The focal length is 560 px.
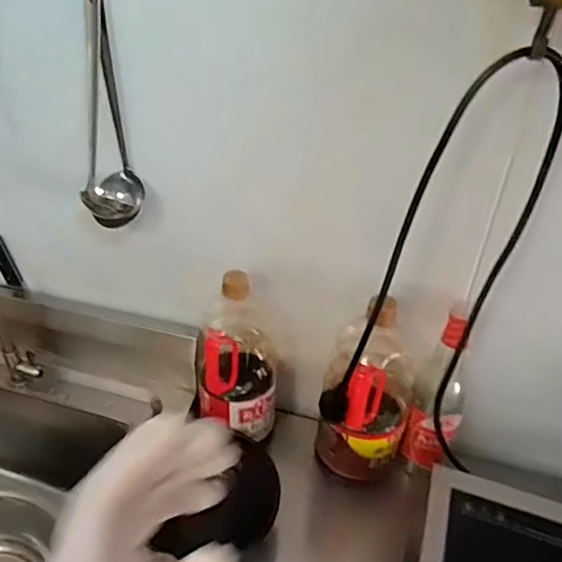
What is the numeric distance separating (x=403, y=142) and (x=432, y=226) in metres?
0.227

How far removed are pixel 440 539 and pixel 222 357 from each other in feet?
1.115

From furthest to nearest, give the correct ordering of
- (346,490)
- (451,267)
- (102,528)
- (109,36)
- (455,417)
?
(346,490), (455,417), (451,267), (109,36), (102,528)

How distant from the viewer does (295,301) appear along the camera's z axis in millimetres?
864

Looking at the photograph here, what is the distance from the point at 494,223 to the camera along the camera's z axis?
656mm

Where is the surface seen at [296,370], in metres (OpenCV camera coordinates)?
(0.022, 0.140, 0.887)

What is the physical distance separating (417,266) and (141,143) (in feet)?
1.240

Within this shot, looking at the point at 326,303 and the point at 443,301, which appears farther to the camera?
the point at 326,303

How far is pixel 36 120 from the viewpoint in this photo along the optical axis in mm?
766

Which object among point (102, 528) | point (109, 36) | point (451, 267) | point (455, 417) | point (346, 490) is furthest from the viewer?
point (346, 490)

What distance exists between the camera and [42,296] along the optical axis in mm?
939

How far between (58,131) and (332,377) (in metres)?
0.538

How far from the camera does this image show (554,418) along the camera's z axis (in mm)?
811

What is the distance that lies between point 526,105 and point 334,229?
346 mm

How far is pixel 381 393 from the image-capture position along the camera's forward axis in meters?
0.731

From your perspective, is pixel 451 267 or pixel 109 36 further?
pixel 451 267

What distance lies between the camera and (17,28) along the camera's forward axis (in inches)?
26.36

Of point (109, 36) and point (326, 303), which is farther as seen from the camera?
point (326, 303)

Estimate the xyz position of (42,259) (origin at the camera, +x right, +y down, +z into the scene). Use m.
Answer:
(-0.402, -0.036, 0.903)

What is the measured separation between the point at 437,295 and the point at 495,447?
0.270 m

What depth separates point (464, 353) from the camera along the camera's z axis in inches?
28.35

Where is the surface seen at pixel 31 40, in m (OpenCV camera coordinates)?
(-0.327, -0.317, 0.699)

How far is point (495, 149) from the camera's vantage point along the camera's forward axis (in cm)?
59.8
